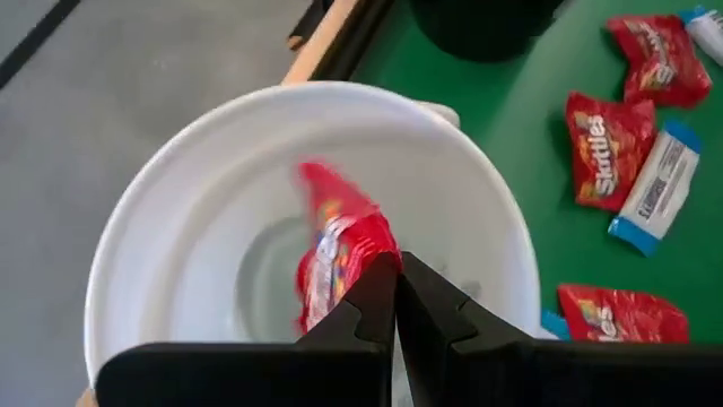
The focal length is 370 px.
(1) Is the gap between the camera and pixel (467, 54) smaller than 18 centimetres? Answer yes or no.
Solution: No
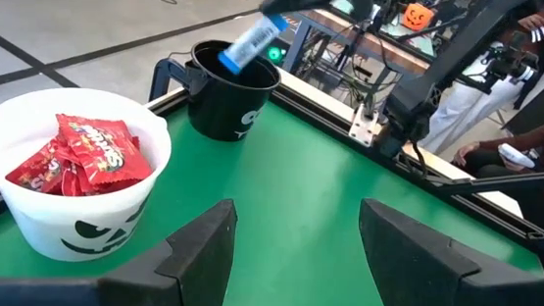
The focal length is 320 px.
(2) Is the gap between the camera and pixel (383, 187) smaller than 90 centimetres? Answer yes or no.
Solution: Yes
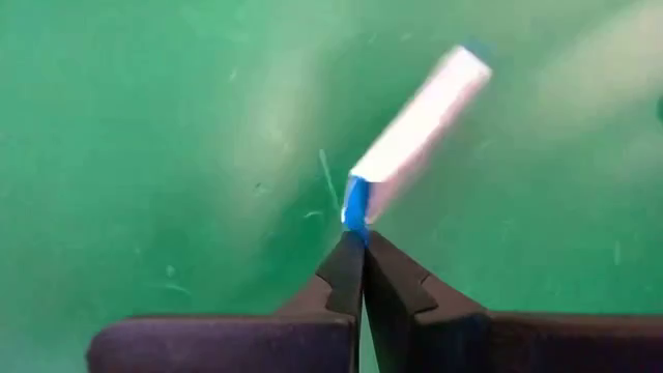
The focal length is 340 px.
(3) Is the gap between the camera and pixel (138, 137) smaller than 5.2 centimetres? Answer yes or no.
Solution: No
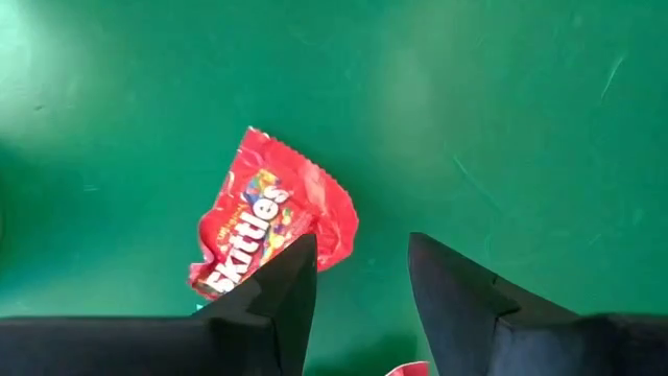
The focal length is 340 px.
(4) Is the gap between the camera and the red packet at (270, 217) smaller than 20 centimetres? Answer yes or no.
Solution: Yes
